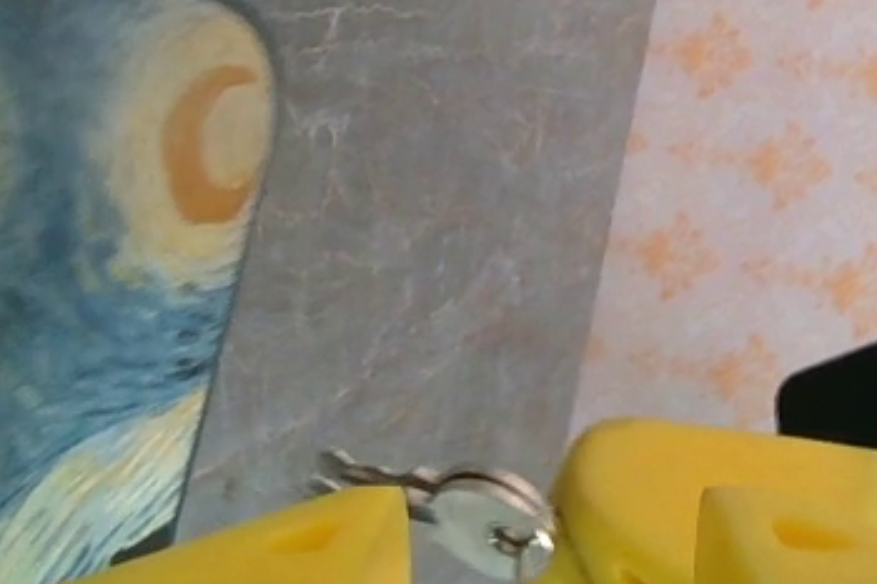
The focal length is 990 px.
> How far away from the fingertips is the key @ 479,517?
1.7 cm.
